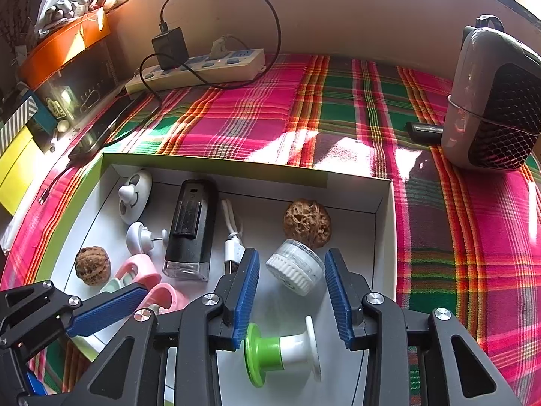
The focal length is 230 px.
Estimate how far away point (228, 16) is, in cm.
30.3
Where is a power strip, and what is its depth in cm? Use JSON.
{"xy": [240, 65], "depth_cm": 26.8}
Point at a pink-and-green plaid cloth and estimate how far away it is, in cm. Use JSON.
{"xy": [483, 244], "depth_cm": 12.8}
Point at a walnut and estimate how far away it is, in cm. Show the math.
Pixel: (306, 220)
Endpoints: (285, 212), (331, 232)
Span in the image = √((331 − 285)² + (232 − 212)²) = 50 px
Actual span ≈ 2.8 cm
Depth = focal length × actual span ÷ span in the image = 230 × 2.8 ÷ 50 = 12.9 cm
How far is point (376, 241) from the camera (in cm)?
13.3
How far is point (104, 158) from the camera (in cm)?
16.3
